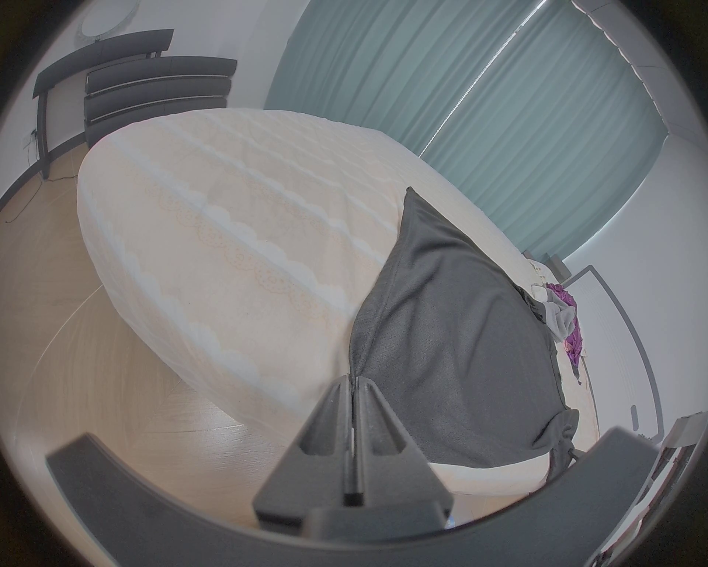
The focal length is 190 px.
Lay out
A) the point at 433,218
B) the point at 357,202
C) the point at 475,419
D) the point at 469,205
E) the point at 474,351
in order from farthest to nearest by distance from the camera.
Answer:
the point at 469,205 → the point at 433,218 → the point at 357,202 → the point at 474,351 → the point at 475,419

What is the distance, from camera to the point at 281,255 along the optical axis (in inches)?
5.50

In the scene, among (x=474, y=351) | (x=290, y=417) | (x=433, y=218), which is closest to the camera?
(x=290, y=417)

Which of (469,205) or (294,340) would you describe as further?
(469,205)

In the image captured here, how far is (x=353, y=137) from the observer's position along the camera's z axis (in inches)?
20.60

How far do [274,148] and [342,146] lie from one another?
0.700ft

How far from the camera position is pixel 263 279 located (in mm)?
123

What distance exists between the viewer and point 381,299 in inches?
6.05

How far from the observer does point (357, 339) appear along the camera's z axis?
0.414 ft

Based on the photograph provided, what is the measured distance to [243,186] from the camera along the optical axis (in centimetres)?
16.1

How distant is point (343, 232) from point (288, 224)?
0.057 m

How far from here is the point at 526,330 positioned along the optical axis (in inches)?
11.94

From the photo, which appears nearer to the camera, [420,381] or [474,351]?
[420,381]

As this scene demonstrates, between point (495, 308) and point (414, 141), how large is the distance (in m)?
1.556

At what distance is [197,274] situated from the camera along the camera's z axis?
104mm

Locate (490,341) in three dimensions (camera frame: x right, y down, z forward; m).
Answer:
(0.181, 0.076, 0.212)

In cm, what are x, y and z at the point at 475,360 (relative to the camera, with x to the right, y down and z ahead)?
(13.1, 8.3, 17.5)

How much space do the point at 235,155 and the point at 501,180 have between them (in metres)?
1.774

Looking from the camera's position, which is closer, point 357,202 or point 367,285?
point 367,285

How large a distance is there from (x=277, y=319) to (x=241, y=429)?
17.72 inches

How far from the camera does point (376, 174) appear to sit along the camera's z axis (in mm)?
365

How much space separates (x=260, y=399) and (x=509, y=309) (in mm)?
418

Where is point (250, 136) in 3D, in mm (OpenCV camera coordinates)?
(-163, -231, 232)
